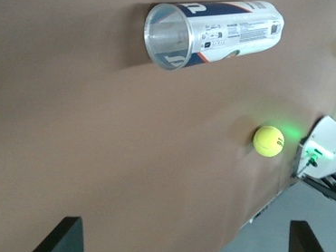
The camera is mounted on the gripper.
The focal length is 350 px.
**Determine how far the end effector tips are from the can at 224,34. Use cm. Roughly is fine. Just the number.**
30

